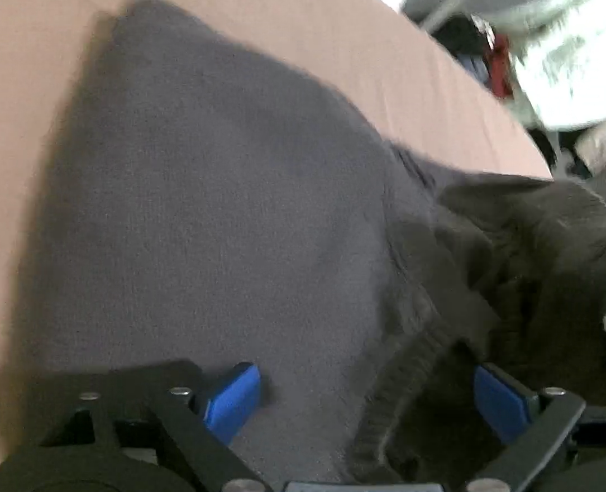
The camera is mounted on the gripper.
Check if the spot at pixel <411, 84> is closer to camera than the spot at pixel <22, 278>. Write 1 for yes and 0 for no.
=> 0
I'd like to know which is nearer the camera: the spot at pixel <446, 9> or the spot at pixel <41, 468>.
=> the spot at pixel <41, 468>
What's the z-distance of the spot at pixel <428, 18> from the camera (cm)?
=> approx. 101.9 centimetres
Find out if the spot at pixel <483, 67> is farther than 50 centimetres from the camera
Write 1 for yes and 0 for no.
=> 1
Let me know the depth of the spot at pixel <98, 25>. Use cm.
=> approx. 26.3 centimetres
